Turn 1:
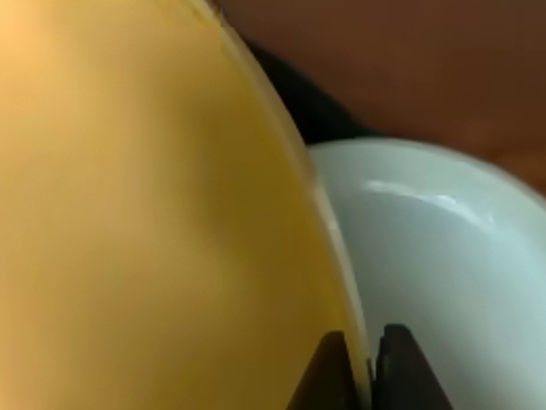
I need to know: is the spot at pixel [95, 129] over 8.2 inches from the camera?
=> No
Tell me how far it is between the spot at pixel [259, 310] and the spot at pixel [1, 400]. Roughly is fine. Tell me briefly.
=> Around 3 inches, point to point.
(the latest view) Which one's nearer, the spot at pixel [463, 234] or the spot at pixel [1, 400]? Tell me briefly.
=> The spot at pixel [1, 400], I think.
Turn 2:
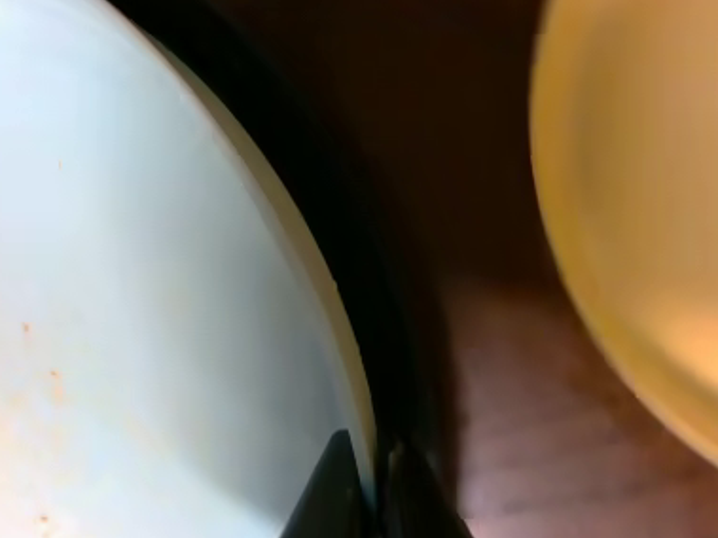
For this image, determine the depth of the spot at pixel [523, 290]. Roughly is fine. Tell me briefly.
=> Around 7 inches.
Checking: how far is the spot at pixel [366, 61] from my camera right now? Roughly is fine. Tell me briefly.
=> Somewhere near 7 inches.
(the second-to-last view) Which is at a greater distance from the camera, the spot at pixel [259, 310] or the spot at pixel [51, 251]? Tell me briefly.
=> That would be the spot at pixel [51, 251].
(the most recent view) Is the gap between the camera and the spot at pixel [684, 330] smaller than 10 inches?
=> Yes
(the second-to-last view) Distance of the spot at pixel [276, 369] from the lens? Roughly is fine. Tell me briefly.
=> The spot at pixel [276, 369] sits about 5 inches away.
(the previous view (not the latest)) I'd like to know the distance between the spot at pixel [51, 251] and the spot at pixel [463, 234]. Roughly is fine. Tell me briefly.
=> It comes to 7 inches.
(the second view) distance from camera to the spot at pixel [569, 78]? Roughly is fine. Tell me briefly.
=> 6 inches or so.
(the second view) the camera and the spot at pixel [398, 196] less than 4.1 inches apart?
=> No
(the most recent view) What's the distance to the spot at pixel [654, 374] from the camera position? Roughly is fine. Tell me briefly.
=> 6 inches or so.
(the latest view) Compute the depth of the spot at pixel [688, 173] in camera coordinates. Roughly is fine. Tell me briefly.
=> 6 inches from the camera.
